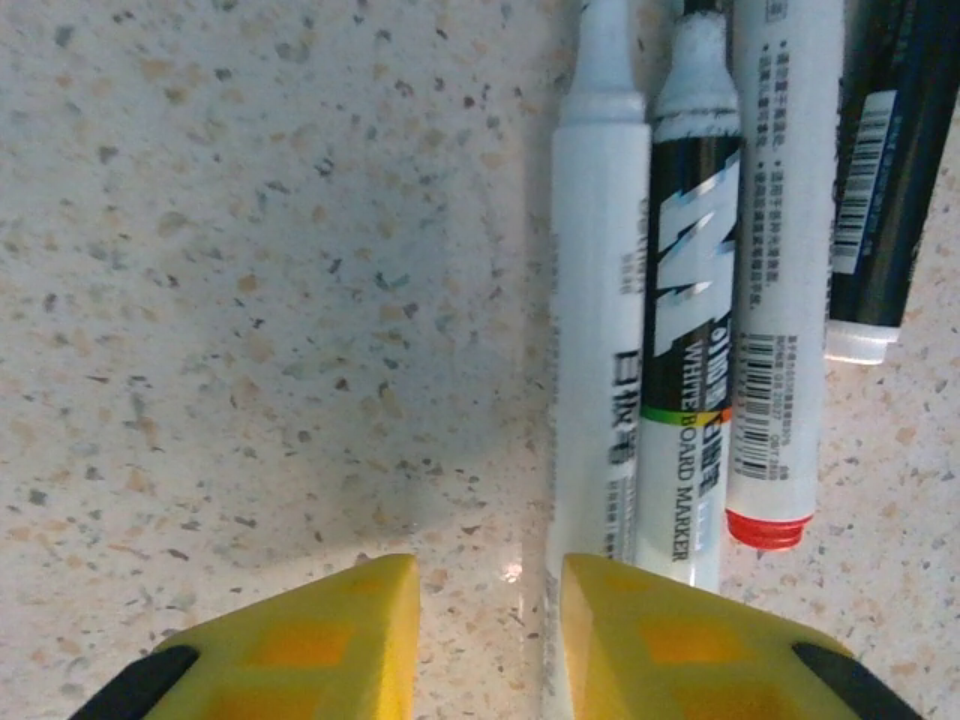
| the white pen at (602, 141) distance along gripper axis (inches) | 0.9 |
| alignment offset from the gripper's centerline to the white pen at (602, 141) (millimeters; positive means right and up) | [16, 64] |
